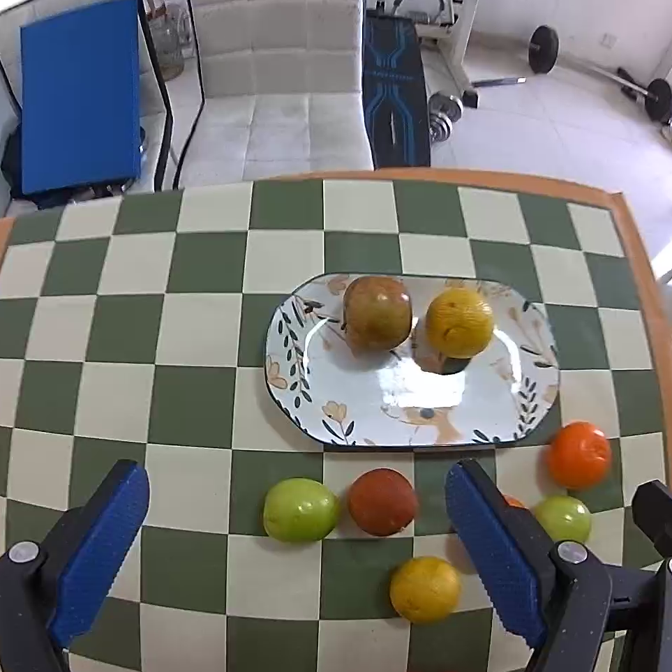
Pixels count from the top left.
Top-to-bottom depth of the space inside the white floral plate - 19 mm
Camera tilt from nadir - 22 degrees
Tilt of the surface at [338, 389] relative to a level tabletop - 3 degrees
